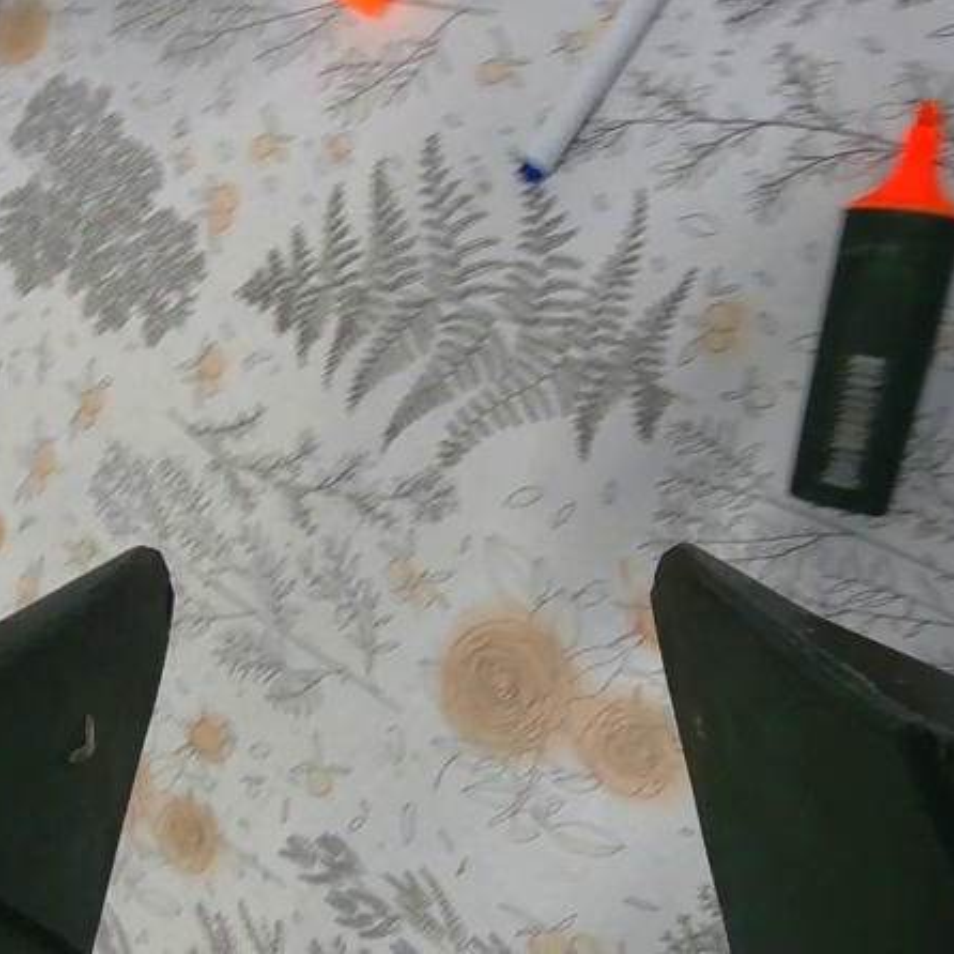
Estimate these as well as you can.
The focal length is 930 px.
- Estimate the real-world distance between the orange-capped black highlighter at (901, 232) and the thin white pen at (642, 7). Report lengths in inches. Reply in plain English.
- roughly 4.0 inches
- From end to end, how long is the orange-capped black highlighter in inches? Reply in plain English.
- That's around 3.9 inches.
- Which of these is closer to the viewer: the orange-capped black highlighter or the thin white pen at (642, 7)? Reply in plain English.
- The nearer one is the orange-capped black highlighter.
